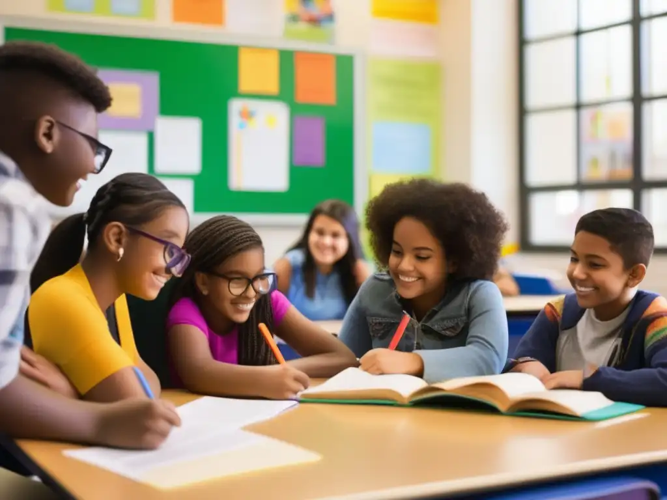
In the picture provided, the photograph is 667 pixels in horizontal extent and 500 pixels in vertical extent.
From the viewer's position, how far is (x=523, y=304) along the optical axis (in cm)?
328

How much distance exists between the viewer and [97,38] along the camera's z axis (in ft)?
14.1

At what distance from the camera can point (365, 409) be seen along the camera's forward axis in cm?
140

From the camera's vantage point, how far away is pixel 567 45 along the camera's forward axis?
5242mm

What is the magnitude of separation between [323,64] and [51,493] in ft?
12.7

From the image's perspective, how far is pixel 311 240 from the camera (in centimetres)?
360

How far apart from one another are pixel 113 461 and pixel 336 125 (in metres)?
3.97

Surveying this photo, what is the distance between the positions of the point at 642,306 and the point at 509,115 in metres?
4.06

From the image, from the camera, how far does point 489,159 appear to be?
212 inches

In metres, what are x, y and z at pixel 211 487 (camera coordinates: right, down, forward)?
(-0.14, 0.27, 0.93)

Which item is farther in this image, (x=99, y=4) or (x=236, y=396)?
(x=99, y=4)

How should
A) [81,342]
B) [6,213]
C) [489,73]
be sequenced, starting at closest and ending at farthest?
[6,213] < [81,342] < [489,73]

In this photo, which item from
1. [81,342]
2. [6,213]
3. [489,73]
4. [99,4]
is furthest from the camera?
[489,73]

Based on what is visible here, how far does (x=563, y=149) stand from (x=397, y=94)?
1.14 meters

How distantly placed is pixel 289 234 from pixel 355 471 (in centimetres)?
376

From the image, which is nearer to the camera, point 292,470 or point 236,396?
point 292,470

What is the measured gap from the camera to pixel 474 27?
207 inches

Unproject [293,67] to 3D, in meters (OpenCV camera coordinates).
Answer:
(-0.23, -1.07, 4.75)

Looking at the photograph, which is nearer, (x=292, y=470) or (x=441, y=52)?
(x=292, y=470)

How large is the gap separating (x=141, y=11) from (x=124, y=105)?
0.55 meters

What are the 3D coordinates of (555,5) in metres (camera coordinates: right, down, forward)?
(1.45, -1.60, 5.32)

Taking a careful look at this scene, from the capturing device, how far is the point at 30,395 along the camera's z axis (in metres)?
1.17

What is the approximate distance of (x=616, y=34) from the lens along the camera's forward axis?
16.2 ft
